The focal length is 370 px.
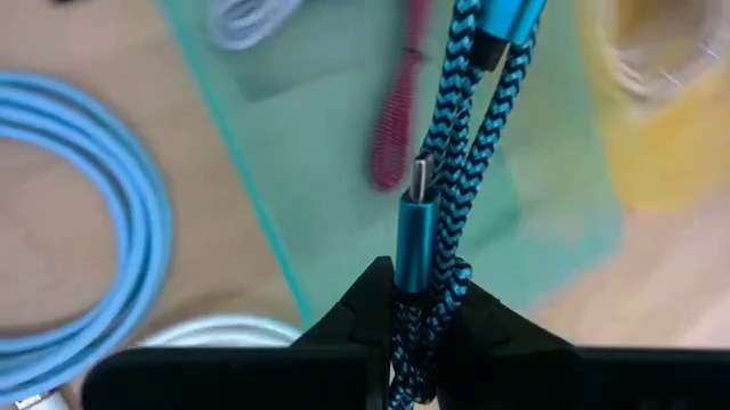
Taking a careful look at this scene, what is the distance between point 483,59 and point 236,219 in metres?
0.17

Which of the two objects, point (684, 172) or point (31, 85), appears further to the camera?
point (684, 172)

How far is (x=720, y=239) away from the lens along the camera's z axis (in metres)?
0.36

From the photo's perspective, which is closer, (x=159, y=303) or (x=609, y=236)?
(x=159, y=303)

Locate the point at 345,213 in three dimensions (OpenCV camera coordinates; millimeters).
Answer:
(-13, 4, 225)

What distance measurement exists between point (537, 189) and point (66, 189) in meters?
0.29

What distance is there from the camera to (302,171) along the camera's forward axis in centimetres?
21.4

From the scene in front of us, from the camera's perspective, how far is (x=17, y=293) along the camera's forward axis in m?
0.17

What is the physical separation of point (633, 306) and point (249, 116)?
1.153 ft

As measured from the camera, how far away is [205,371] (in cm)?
3.5

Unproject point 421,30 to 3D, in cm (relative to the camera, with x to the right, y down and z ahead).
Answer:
(3.5, -11.1, 23.0)

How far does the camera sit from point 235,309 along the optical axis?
0.20 m

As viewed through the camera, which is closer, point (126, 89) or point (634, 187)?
point (126, 89)

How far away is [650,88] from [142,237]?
336 millimetres

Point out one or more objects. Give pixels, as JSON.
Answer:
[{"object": "blue-and-black braided USB cable", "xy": [468, 104]}]

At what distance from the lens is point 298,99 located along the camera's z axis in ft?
0.69

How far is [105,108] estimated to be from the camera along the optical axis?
17.7 centimetres

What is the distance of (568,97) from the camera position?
28.2cm
